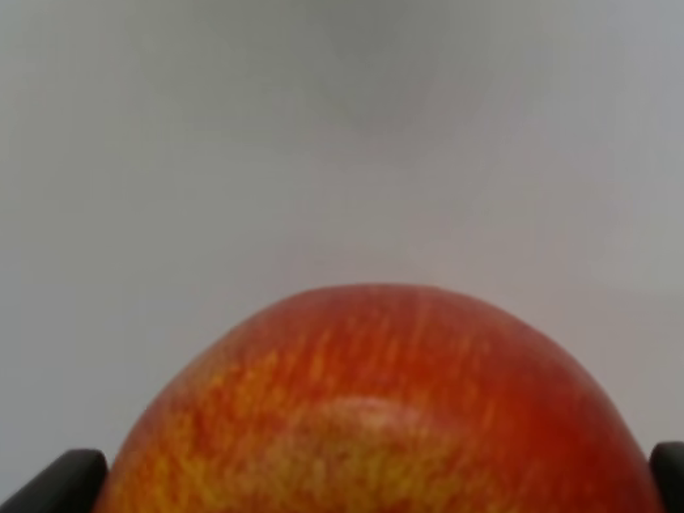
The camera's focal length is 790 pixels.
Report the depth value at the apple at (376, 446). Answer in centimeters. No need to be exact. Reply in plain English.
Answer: From the viewpoint of this photo, the apple at (376, 446) is 8 cm away.
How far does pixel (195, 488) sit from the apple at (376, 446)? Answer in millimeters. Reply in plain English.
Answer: Between the apple at (376, 446) and pixel (195, 488), the distance is 20 mm.
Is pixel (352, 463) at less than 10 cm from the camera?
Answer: Yes
